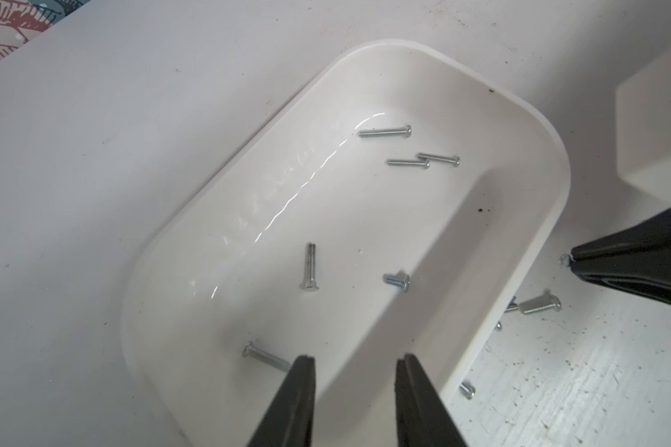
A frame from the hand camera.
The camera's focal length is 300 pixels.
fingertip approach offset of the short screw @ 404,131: 19 cm
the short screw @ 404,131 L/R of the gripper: right
